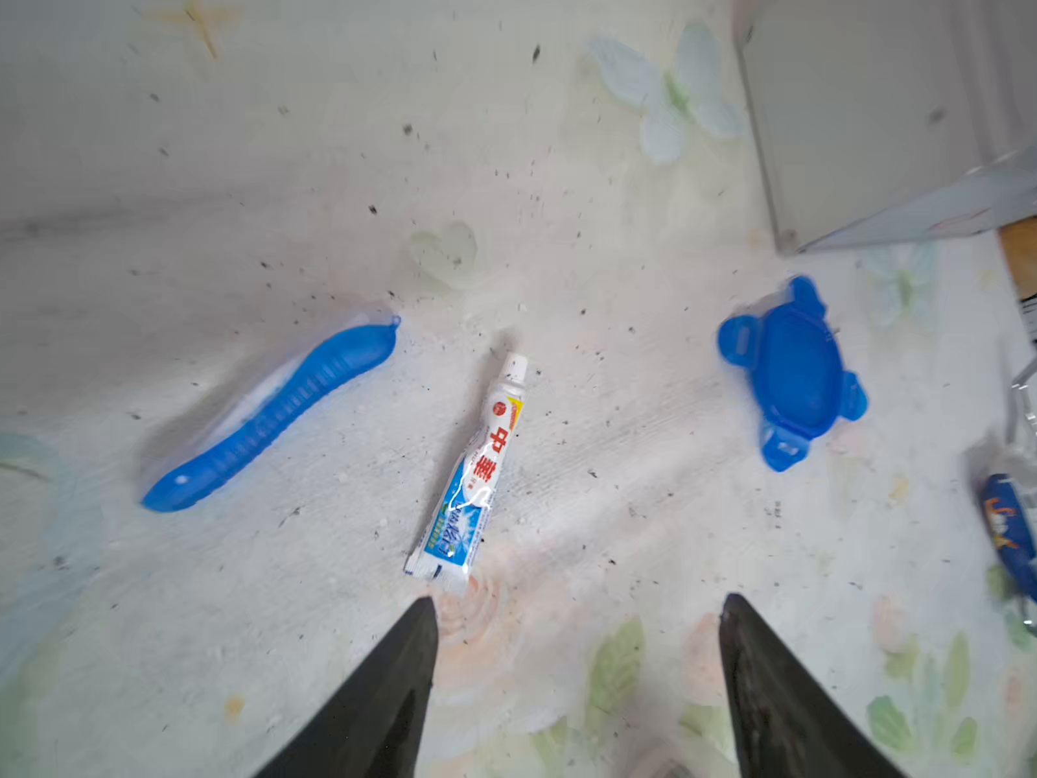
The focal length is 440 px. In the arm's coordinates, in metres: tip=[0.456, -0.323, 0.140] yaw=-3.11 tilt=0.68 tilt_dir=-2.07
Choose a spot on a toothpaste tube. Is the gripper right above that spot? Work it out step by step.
Toothpaste tube: at (444, 555)
Going straight down, the gripper lands at: (487, 518)
Offset right in the image ≈ -0.019 m
Offset up in the image ≈ -0.013 m
Image right, in the arm's axes = (cos(yaw), sin(yaw)) = (cos(-3.11), sin(-3.11)) = (-1.000, -0.032)
Image up, in the arm's axes = (-sin(yaw), cos(yaw)) = (0.032, -1.000)
Move = offset right × image right + offset up × image up = -0.019 × (-1.000, -0.032) + (-0.013) × (0.032, -1.000) = (0.019, 0.014) m
Target = tip + move = (0.456, -0.323) + (0.019, 0.014) = (0.475, -0.309) m
Length of the move = √(0.019² + 0.014²) = 0.024 m
Lined up (within 0.02 m)? 0.024 ≥ 0.02, so no
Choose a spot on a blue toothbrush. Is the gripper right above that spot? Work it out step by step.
Blue toothbrush: at (358, 349)
Going straight down, the gripper lands at: (487, 518)
Offset right in the image ≈ -0.057 m
Offset up in the image ≈ 0.071 m
Image right, in the arm's axes = (cos(yaw), sin(yaw)) = (cos(-3.11), sin(-3.11)) = (-1.000, -0.032)
Image up, in the arm's axes = (-sin(yaw), cos(yaw)) = (0.032, -1.000)
Move = offset right × image right + offset up × image up = -0.057 × (-1.000, -0.032) + 0.071 × (0.032, -1.000) = (0.059, -0.069) m
Target = tip + move = (0.456, -0.323) + (0.059, -0.069) = (0.515, -0.392) m
Length of the move = √(0.059² + (-0.069)²) = 0.091 m
Lined up (within 0.02 m)? 0.091 ≥ 0.02, so no
